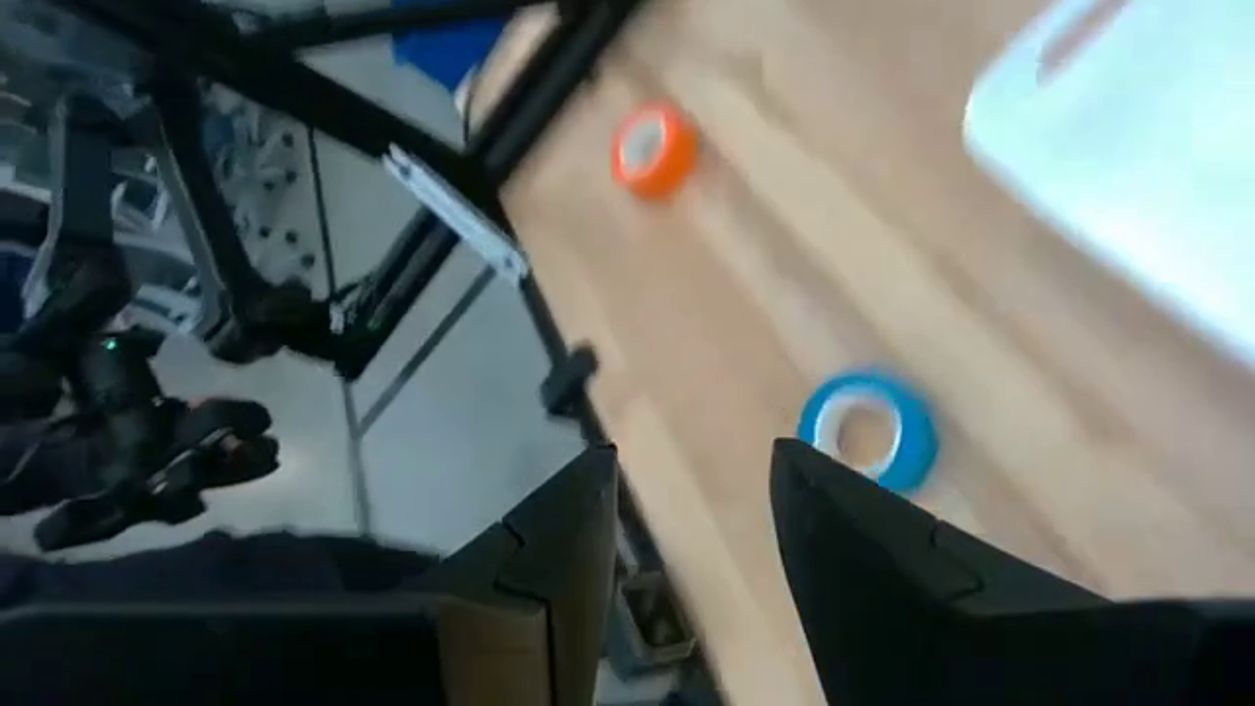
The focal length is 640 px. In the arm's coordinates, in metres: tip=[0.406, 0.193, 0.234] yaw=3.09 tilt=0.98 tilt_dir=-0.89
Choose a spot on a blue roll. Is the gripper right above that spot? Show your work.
Blue roll: pixel (869, 426)
Going straight down, the gripper lands at: (1044, 520)
Offset right in the picture ≈ -0.062 m
Offset up in the picture ≈ 0.046 m
Picture right, in the arm's axes = (cos(yaw), sin(yaw)) = (cos(3.09), sin(3.09)) = (-0.999, 0.052)
Picture up, in the arm's axes = (-sin(yaw), cos(yaw)) = (-0.052, -0.999)
Move = offset right × picture right + offset up × picture up = -0.062 × (-0.999, 0.052) + 0.046 × (-0.052, -0.999) = (0.060, -0.049) m
Goal = tip + move = (0.406, 0.193) + (0.060, -0.049) = (0.466, 0.144) m
Length of the move = √(0.060² + (-0.049)²) = 0.077 m
Lined up (within 0.02 m)? 0.077 ≥ 0.02, so no
